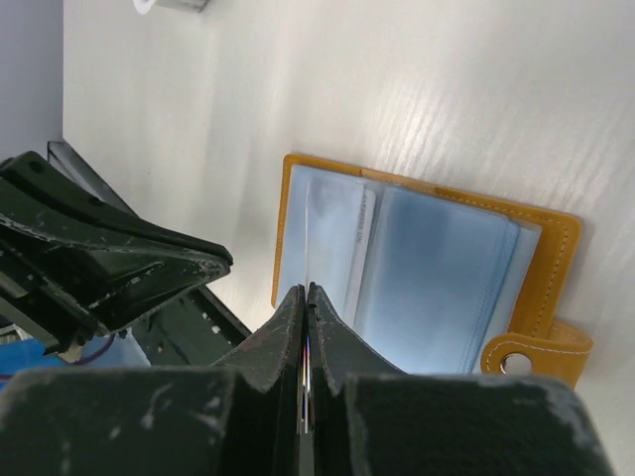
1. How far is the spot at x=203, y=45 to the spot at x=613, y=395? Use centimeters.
roughly 31.9 centimeters
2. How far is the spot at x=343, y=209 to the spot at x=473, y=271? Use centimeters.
roughly 7.9 centimeters
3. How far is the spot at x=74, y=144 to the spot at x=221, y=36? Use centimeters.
roughly 36.4 centimeters
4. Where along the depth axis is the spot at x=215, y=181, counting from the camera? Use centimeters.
The depth is 30.0 centimeters.
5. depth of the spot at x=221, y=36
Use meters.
It's 0.275 meters away.
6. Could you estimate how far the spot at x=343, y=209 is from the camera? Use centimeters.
Somewhere near 21.5 centimeters.
